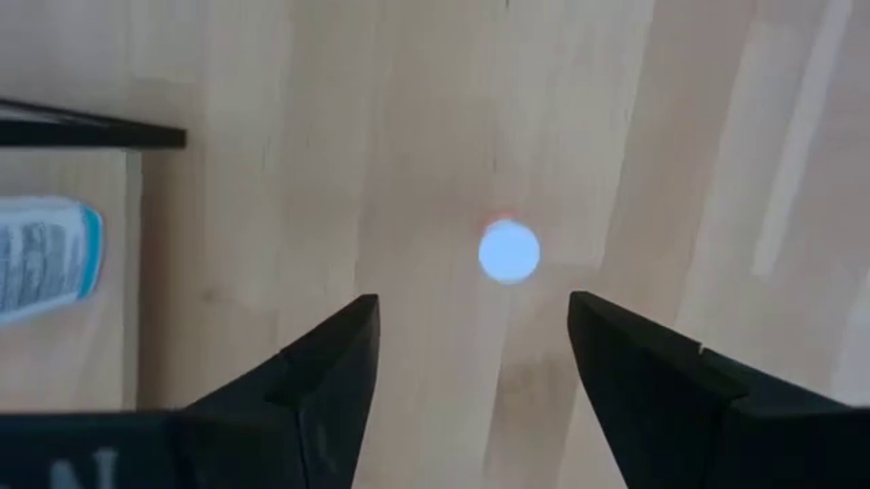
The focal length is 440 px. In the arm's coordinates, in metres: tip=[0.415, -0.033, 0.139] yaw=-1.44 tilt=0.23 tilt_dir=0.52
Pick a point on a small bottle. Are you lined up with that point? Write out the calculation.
Small bottle: pixel (49, 224)
Where the gripper would land: (475, 257)
Error right in the picture ≈ -0.189 m
Error up in the picture ≈ 0.013 m
Picture right, in the arm's axes = (cos(yaw), sin(yaw)) = (cos(-1.44), sin(-1.44)) = (0.130, -0.991)
Picture up, in the arm's axes = (-sin(yaw), cos(yaw)) = (0.991, 0.130)
Move = error right × picture right + error up × picture up = -0.189 × (0.130, -0.991) + 0.013 × (0.991, 0.130) = (-0.012, 0.189) m
New position = tip + move = (0.415, -0.033) + (-0.012, 0.189) = (0.403, 0.156) m
Distance to move = √((-0.012)² + 0.189²) = 0.189 m
Lined up (within 0.02 m)? 0.189 ≥ 0.02, so no
